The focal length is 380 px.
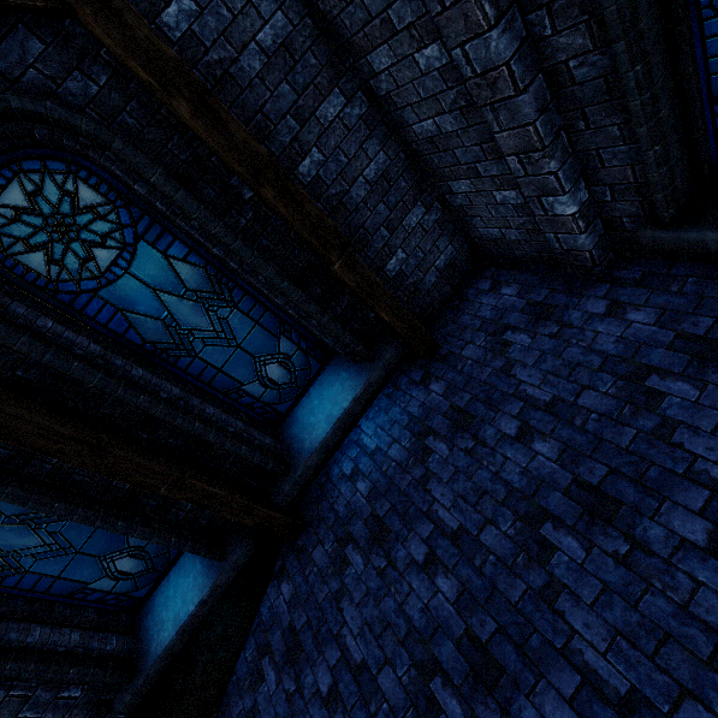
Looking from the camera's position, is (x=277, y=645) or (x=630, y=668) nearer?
(x=630, y=668)

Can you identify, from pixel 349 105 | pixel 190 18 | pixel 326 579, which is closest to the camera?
pixel 190 18

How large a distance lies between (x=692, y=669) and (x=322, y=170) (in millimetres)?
4766

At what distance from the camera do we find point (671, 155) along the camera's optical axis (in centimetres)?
283

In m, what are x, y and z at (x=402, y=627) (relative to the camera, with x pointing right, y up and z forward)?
(0.38, -2.40, 3.43)

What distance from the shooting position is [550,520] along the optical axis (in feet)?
10.3

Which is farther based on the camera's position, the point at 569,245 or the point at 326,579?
the point at 326,579

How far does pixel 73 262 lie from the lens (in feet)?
11.7

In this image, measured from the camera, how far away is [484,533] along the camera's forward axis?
342 cm

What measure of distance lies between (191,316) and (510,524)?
3.77 meters

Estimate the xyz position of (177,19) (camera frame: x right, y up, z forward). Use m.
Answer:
(-1.47, 2.74, 3.10)

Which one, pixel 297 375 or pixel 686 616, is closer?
pixel 686 616

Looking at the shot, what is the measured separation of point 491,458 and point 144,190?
398 centimetres

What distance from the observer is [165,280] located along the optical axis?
13.1 ft

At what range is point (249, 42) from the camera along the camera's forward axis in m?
3.38

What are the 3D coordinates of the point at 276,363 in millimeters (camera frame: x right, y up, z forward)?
(-1056, -62, 4867)

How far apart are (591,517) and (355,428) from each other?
295 centimetres

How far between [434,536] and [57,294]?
4249mm

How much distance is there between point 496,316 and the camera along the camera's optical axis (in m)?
4.70

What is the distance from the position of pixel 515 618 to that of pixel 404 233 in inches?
157

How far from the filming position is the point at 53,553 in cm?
427

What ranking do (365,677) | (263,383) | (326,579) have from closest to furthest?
(365,677), (326,579), (263,383)

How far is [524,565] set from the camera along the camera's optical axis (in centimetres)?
308
